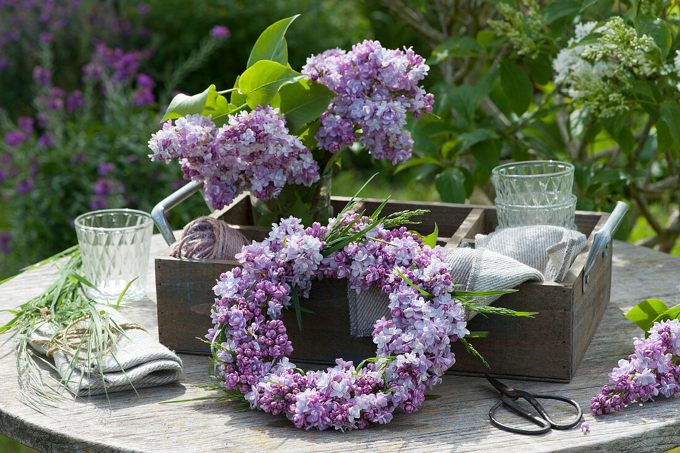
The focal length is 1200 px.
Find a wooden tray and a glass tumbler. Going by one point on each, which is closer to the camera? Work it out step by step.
Wooden tray: pixel (328, 301), depth ~ 115.9 cm
Glass tumbler: pixel (115, 251), depth ~ 133.0 cm
Depths: 115.9 < 133.0
Answer: wooden tray
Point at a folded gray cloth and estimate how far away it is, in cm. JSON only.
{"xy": [486, 268], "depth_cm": 110.7}
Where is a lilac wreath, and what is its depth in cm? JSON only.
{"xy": [394, 338], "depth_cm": 105.5}
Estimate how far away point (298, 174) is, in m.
1.22
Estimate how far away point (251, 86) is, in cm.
119.2
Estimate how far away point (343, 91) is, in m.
1.21
